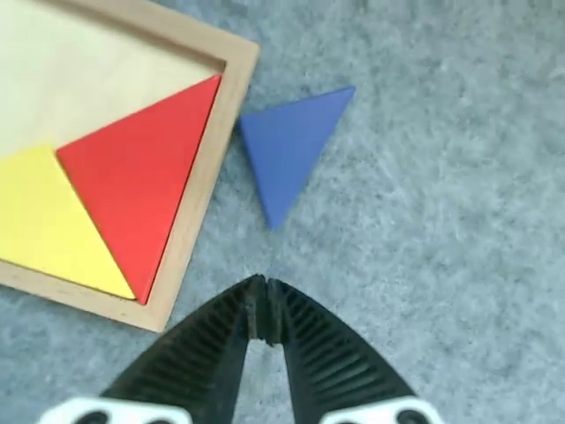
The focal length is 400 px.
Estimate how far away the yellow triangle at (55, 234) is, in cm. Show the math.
True span ≈ 3.5 cm
Edges: (9, 261), (88, 217)
Span in the image = √((88 − 9)² + (261 − 217)²) = 90 px
Depth = focal length × true span ÷ span in the image = 400 × 3.5 ÷ 90 = 15.6 cm
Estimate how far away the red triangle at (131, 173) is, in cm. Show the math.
True span ≈ 4.7 cm
Edges: (59, 149), (182, 190)
Span in the image = √((182 − 59)² + (190 − 149)²) = 130 px
Depth = focal length × true span ÷ span in the image = 400 × 4.7 ÷ 130 = 14.5 cm
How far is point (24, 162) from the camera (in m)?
0.149
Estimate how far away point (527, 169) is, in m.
0.170
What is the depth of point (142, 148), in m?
0.150
